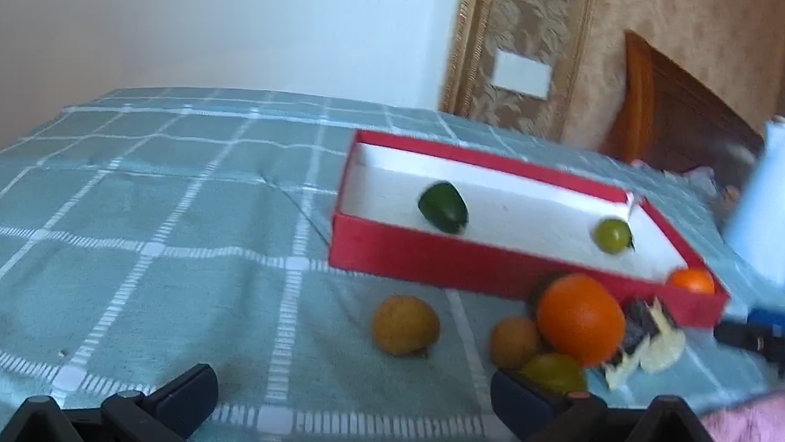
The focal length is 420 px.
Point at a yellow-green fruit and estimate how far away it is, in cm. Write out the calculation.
Pixel: (405, 321)
Opposite edges: (371, 325), (439, 325)
Size in pixels = 439 - 371 = 68 px
True size: about 3.0 cm
Distance from the camera = focal length * true size / size in pixels = 420 * 3.0 / 68 = 18.5 cm
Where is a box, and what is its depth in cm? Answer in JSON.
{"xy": [532, 216], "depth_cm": 34.5}
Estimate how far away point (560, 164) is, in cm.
54.3
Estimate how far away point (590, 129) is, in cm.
107.9
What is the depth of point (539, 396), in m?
0.105
